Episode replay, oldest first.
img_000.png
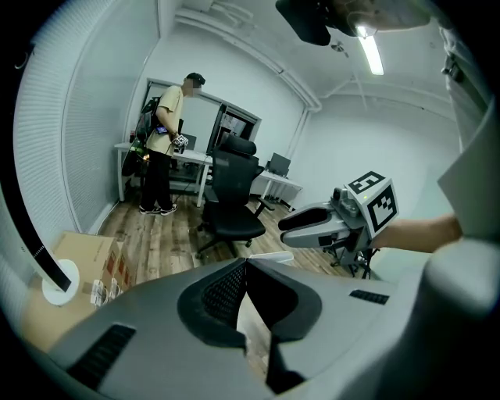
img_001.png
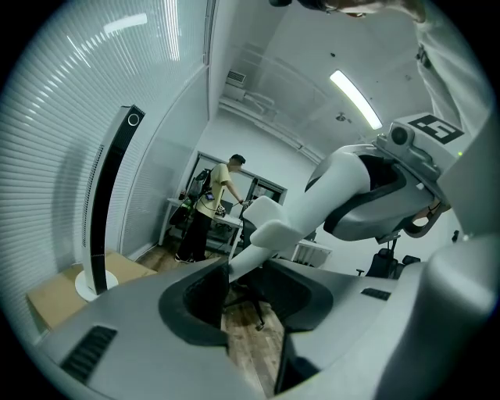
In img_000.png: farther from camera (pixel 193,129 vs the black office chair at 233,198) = pixel 193,129
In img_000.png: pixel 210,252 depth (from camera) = 3.8 feet
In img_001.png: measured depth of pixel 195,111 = 4.5 feet
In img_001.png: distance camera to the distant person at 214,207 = 4.8 feet
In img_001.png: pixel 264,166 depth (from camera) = 9.0 feet
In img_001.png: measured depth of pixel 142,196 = 3.2 feet
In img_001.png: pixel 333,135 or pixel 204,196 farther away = pixel 333,135
